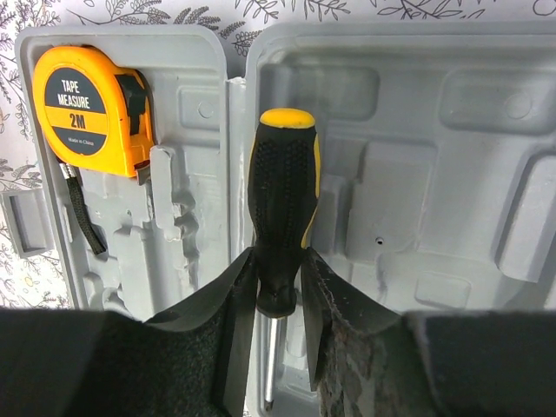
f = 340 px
How far is pixel 315,18 from where the picture was taken in meters? Just the number.
0.133

How far is pixel 117,197 from where the picture was taken in meters? Just the number.
0.187

How far is pixel 59,148 from where the picture was taken in meters? Just the number.
0.173

How far is pixel 264,364 from where the picture was taken in meters? Just the number.
0.179

How far is pixel 171,177 from where the picture was taken in meters? Just the number.
0.163

